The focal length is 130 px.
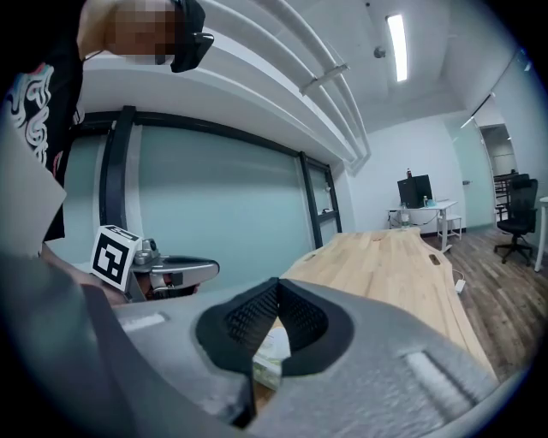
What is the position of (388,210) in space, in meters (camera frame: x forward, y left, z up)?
(2.123, -2.263, 0.091)

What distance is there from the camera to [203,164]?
0.79 metres

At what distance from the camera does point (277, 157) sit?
52.92 inches

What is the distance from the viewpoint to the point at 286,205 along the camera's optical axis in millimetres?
1350

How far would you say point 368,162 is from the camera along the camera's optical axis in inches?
100.36

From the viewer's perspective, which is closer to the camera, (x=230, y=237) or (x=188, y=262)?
(x=188, y=262)

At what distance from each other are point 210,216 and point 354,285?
858mm

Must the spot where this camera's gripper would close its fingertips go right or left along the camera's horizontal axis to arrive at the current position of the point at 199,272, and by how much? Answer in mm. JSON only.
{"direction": "left", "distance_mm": 110}

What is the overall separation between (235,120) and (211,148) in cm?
27.6

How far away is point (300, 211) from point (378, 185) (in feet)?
7.69

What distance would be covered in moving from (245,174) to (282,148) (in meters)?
0.60

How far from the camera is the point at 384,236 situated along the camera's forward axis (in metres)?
0.84

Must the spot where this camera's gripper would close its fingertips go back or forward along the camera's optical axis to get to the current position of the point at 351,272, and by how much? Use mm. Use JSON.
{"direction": "forward", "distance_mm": 407}

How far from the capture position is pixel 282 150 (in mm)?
1339

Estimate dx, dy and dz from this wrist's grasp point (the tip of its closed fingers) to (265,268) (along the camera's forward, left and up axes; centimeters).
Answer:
(95.5, 7.5, -39.9)

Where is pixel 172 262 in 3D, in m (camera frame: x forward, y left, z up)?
(0.185, 0.180, -0.082)

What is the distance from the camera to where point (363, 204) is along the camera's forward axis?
275.2 centimetres

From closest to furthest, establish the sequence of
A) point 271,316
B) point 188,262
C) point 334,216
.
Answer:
point 271,316 → point 188,262 → point 334,216

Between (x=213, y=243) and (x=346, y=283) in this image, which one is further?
(x=213, y=243)

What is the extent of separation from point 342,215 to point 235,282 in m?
2.07

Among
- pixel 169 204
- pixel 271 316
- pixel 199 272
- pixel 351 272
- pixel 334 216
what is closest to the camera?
pixel 271 316

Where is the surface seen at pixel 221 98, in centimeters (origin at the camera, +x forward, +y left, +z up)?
(58.6, 32.2, 69.7)

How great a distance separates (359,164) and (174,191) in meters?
3.52

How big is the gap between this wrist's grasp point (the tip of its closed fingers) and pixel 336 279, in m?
0.52

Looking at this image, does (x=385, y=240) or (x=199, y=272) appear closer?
(x=199, y=272)

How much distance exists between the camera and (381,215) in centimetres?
247.9

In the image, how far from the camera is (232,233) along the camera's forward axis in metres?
0.89
